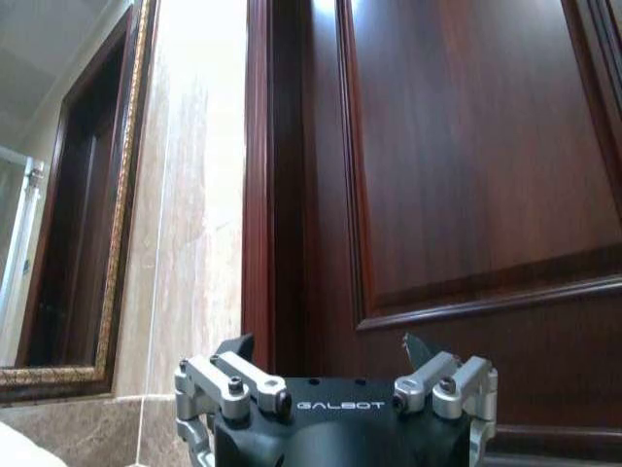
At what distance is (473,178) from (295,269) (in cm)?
34.6

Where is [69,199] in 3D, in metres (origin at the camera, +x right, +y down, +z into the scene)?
(-1.264, -0.148, 1.620)

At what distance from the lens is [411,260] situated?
55.4 centimetres

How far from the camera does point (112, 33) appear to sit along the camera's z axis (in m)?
1.437

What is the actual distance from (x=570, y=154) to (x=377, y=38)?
40.8 cm

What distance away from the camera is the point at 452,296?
1.649 feet

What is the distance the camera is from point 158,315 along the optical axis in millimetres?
826

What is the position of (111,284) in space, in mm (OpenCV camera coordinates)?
(-490, 84, 758)

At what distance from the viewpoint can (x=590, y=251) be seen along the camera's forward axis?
413 millimetres

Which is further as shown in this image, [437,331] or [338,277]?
[338,277]

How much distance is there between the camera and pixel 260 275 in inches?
23.19

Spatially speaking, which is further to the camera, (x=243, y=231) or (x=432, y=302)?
(x=243, y=231)

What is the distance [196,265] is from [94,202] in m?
1.106

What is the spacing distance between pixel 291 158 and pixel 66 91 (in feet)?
5.719

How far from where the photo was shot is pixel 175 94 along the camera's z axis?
0.996 meters

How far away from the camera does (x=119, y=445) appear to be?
0.716 m

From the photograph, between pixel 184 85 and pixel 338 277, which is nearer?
pixel 338 277

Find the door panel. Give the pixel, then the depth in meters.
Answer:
(466,157), 0.530 meters
